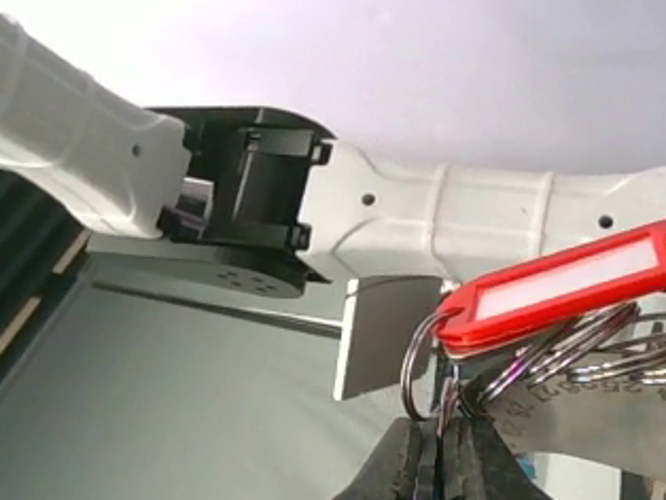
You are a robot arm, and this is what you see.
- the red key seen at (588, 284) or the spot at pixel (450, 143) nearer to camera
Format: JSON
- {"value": "red key seen at (588, 284)"}
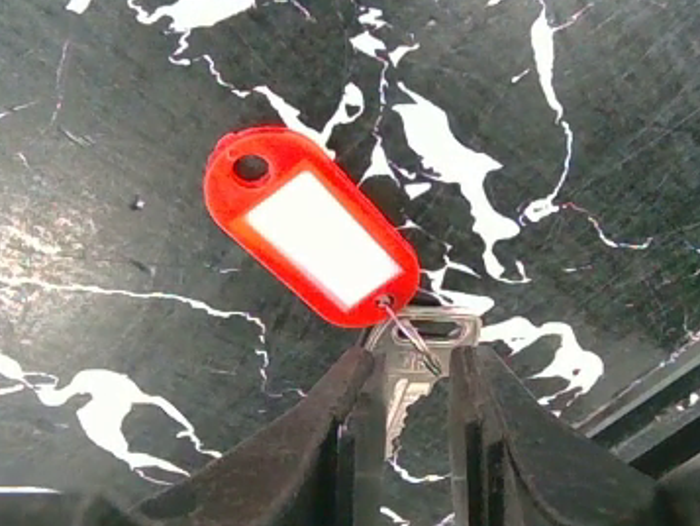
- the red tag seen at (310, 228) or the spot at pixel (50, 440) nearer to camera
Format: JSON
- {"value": "red tag seen at (310, 228)"}
